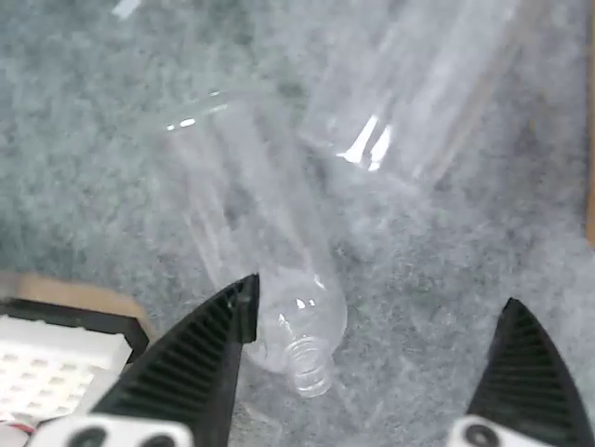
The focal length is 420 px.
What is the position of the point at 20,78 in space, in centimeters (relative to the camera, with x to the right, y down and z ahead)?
(-9.5, -4.8, 13.9)

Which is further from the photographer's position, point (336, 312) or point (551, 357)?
point (336, 312)

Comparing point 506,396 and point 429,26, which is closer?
point 506,396

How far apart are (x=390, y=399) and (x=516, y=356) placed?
0.369 ft

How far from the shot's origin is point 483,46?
0.445 ft

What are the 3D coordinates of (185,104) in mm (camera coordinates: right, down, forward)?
(-41, -40, 141)

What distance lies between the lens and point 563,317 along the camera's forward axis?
0.178 meters

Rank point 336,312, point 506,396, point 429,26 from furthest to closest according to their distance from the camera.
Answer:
point 336,312 > point 429,26 > point 506,396

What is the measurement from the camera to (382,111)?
144mm

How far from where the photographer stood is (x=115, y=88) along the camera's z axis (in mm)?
140

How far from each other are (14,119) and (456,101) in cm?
15.1

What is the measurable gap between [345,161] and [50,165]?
10.5 centimetres

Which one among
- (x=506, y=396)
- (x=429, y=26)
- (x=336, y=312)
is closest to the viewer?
(x=506, y=396)

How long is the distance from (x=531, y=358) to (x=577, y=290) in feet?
0.343

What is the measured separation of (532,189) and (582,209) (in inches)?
0.90

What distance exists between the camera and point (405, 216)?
6.25 inches

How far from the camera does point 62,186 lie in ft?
0.499

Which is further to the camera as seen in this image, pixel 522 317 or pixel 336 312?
pixel 336 312

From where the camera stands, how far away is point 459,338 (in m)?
0.180

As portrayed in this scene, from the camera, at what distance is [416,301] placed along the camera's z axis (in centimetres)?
17.3

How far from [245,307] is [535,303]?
0.413 ft

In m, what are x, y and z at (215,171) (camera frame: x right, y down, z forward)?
(-0.033, -0.019, 0.152)

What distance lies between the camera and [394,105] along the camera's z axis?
0.143 metres
